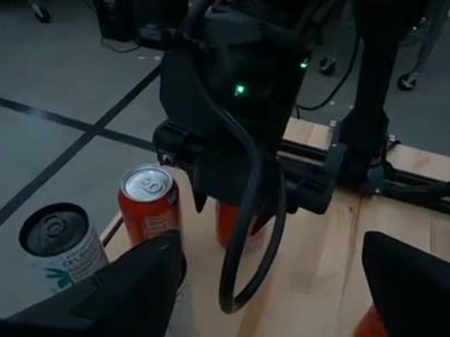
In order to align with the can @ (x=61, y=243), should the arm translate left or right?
left

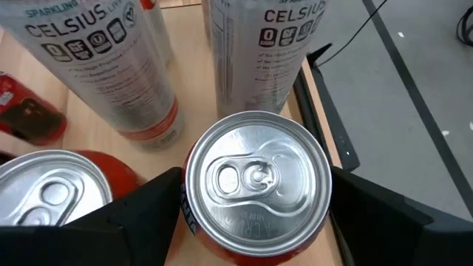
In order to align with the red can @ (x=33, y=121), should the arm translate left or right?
left

